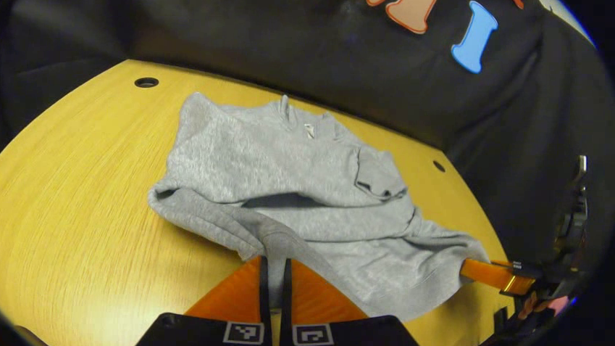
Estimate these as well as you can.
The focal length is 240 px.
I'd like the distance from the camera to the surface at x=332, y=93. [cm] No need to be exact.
56cm.
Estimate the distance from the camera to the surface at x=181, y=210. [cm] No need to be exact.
18cm.
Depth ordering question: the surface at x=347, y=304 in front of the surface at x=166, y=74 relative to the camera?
Yes.
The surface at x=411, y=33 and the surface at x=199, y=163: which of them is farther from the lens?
The surface at x=411, y=33.
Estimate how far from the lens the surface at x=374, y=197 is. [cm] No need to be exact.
36cm.
